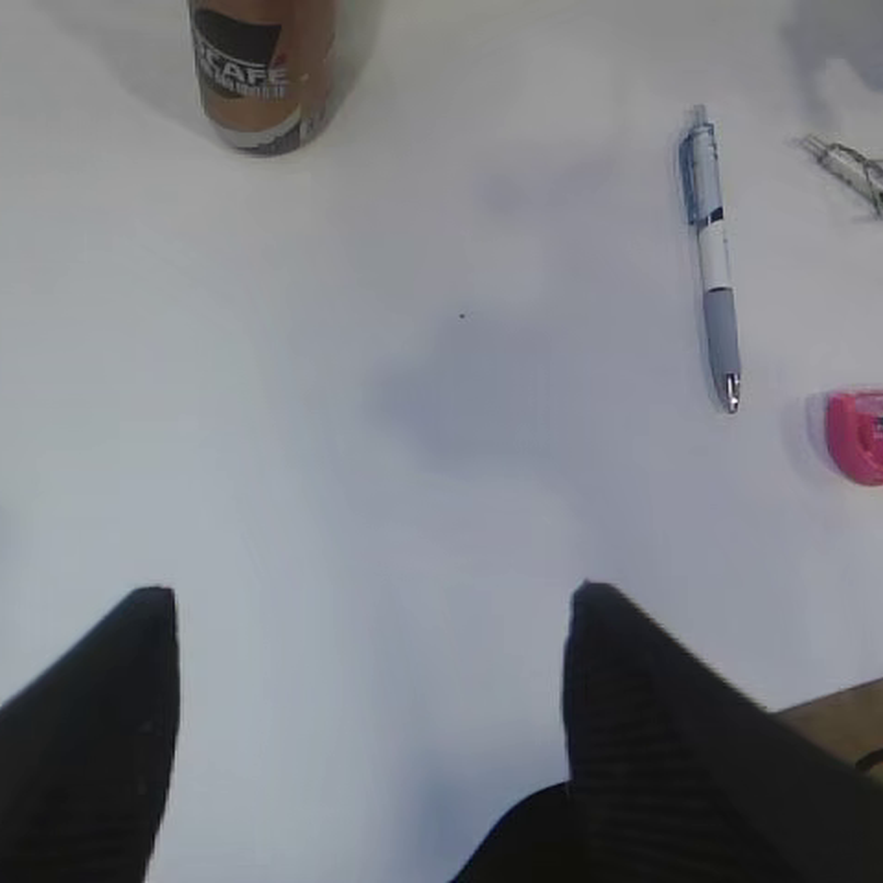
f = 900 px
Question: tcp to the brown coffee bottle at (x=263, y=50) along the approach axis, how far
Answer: 26.4 cm

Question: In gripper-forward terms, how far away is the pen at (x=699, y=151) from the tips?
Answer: 33.5 cm

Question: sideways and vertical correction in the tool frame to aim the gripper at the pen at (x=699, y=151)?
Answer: right by 15.4 cm, up by 3.4 cm

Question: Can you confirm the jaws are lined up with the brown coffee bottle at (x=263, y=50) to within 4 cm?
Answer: no

